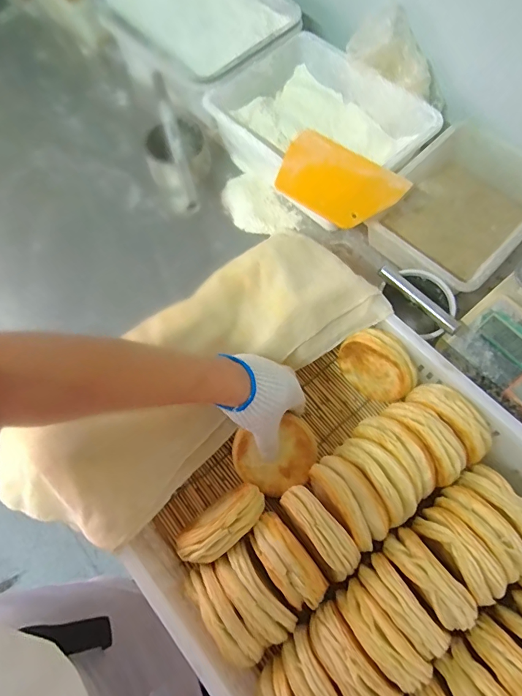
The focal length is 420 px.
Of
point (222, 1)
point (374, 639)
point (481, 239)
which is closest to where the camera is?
point (374, 639)

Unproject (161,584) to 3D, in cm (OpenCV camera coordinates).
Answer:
(-10.6, 25.1, 45.2)

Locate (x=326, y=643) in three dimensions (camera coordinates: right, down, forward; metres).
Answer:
(0.065, 0.296, 0.425)

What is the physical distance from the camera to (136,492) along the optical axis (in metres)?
0.481

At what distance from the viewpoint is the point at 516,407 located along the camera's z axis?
1.855 ft

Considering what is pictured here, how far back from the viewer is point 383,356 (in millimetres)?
521

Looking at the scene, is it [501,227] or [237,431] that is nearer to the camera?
[237,431]

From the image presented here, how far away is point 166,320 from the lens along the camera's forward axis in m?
0.529

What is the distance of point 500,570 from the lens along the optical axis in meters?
0.432

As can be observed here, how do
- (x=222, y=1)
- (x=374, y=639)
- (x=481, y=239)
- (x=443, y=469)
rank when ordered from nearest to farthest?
1. (x=374, y=639)
2. (x=443, y=469)
3. (x=481, y=239)
4. (x=222, y=1)

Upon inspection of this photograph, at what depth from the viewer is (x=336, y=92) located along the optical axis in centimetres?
83.0

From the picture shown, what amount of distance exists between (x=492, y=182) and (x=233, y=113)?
18.98 inches

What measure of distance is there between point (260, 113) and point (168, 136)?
19.4 cm

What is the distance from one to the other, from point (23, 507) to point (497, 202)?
2.747 ft

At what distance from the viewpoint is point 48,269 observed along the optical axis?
76.8 cm

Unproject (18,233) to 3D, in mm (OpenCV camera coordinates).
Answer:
(-454, -215, 795)

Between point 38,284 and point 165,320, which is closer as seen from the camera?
point 165,320

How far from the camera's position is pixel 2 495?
511 millimetres

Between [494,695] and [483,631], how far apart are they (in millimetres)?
56

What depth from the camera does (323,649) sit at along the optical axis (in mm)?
422

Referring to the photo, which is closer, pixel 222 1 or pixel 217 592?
pixel 217 592

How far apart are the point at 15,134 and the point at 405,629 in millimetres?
1117

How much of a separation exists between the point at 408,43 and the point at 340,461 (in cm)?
70.4
